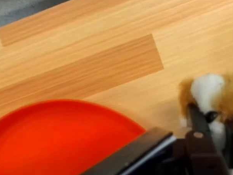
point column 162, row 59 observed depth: 8.9 inches
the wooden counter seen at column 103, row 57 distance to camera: 9.3 inches
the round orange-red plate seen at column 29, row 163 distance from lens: 10.1 inches
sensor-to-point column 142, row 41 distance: 9.0 inches
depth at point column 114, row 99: 9.3 inches
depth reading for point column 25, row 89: 9.9 inches
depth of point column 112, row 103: 9.4 inches
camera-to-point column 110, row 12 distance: 9.1 inches
